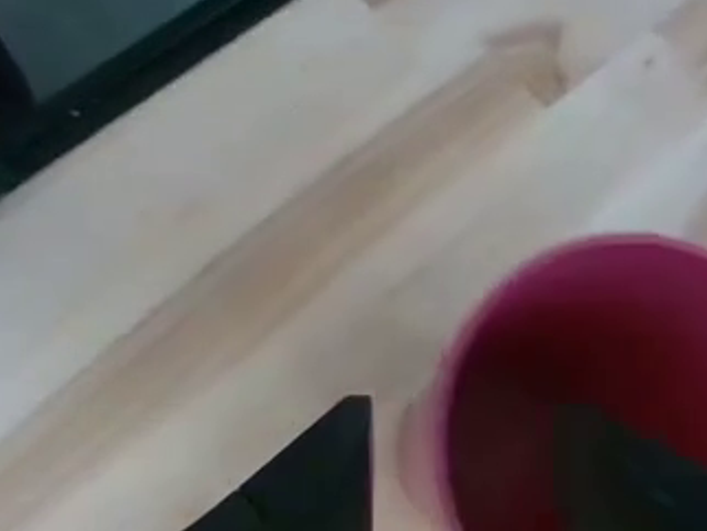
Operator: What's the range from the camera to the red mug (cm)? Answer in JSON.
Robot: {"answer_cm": 17.5}
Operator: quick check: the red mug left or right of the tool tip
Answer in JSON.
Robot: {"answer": "right"}
